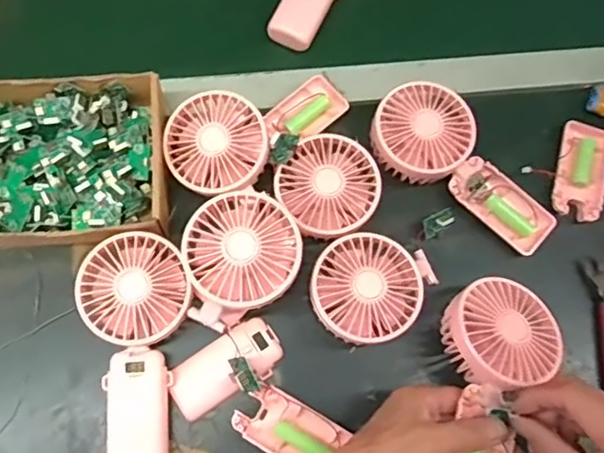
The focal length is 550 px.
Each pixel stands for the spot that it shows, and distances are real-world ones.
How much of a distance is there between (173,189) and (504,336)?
0.966 feet

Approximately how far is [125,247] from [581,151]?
1.382 ft

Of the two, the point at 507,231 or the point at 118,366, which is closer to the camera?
the point at 118,366

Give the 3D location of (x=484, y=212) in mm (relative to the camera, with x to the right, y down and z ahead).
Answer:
(162, -13, 502)

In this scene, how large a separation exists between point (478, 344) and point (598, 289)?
13.4cm

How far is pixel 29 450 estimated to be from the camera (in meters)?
0.416

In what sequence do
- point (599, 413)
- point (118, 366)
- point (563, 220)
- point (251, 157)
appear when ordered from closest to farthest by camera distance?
point (599, 413) → point (118, 366) → point (251, 157) → point (563, 220)

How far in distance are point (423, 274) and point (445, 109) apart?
156mm

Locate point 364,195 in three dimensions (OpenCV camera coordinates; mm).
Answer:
(52, -26, 469)

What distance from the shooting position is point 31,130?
1.546 ft

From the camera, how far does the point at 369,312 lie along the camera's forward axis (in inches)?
17.10

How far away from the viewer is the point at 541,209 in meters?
0.505

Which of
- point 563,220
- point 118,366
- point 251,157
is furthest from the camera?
point 563,220

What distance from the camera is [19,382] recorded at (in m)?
0.431

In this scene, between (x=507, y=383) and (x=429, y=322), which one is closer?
(x=507, y=383)

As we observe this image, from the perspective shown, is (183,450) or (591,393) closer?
(591,393)

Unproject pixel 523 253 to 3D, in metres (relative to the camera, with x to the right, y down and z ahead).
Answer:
(0.195, 0.024, 0.498)

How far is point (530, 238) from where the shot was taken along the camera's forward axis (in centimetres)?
50.2

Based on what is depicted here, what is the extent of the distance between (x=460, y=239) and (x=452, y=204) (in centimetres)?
3.2

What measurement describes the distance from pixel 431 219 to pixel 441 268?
0.148 ft

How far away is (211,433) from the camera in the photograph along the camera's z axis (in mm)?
437

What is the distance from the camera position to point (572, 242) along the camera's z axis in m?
0.520

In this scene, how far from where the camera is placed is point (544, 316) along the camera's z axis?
1.491 ft
